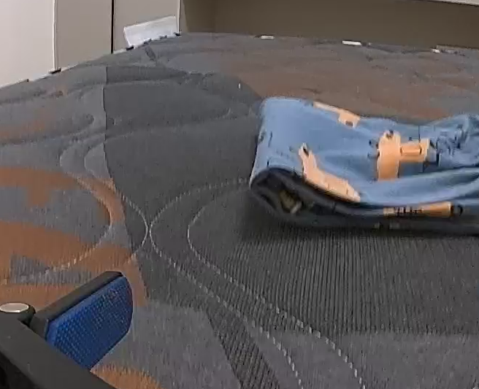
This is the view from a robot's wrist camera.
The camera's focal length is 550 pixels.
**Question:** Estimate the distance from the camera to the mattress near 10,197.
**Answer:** ~364 mm.

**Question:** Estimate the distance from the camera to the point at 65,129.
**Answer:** ~555 mm.

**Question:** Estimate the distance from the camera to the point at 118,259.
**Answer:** ~305 mm.

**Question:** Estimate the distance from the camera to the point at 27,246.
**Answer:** ~301 mm.

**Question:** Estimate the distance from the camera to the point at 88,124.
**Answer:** ~580 mm.

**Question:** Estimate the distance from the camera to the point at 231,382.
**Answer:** ~207 mm.

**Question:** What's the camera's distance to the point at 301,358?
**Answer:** ~223 mm.

